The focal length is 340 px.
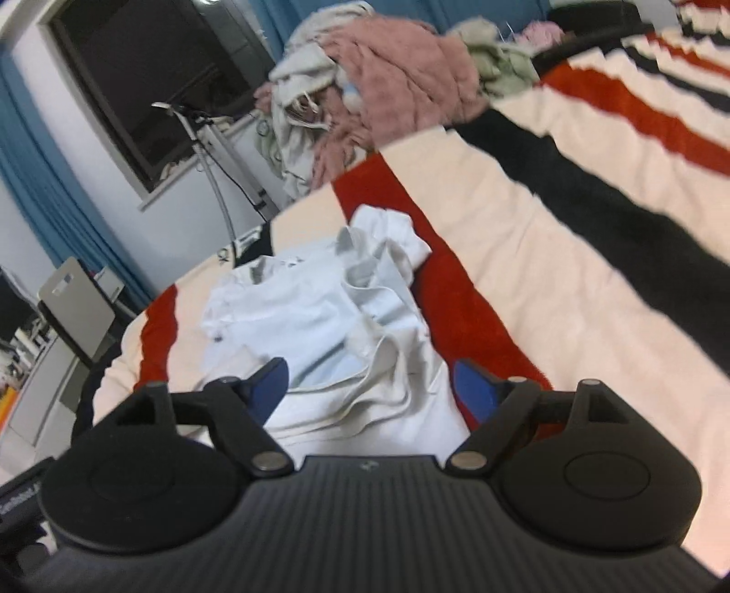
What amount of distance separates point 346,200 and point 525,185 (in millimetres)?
254

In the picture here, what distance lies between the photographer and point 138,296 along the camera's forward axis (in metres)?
1.607

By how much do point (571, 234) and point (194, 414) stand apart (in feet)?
1.016

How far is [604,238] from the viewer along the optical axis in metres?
0.245

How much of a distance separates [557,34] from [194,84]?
1741 mm

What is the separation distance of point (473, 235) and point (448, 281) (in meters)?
0.063

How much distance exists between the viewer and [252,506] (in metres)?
0.045

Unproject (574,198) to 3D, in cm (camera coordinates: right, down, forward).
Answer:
(20.8, -8.7, 29.2)

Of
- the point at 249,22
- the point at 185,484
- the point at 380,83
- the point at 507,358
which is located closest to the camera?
the point at 185,484

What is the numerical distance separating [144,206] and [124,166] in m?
0.262

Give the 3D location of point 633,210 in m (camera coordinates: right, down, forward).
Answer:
(0.248, -0.070, 0.244)

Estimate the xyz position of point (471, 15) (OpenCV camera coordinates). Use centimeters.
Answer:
(49.0, -130.9, 120.9)

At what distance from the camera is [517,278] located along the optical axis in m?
0.261

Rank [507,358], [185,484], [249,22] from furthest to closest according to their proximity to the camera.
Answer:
1. [249,22]
2. [507,358]
3. [185,484]

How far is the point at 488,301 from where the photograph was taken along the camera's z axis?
0.847 ft

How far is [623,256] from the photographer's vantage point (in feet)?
0.732

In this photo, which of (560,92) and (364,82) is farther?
(364,82)

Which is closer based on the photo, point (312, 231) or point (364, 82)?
point (312, 231)

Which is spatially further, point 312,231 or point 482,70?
point 482,70

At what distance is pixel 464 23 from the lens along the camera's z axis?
1.134m

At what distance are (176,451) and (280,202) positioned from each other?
59.72 inches

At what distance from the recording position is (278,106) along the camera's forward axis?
102.7 centimetres

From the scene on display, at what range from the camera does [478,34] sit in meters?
1.059
